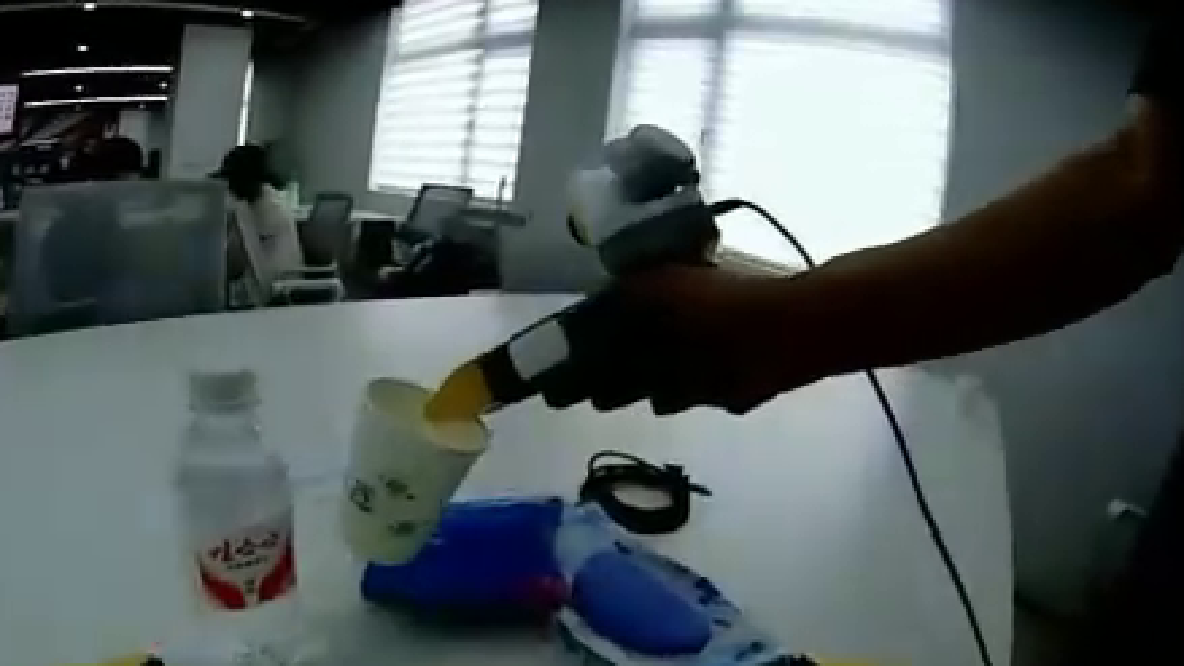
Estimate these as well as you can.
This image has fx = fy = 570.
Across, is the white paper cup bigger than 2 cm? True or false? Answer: True.
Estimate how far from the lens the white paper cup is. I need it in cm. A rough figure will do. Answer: Looks like 27 cm.
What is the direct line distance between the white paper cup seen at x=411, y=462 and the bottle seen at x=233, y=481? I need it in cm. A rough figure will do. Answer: Roughly 8 cm in a straight line.
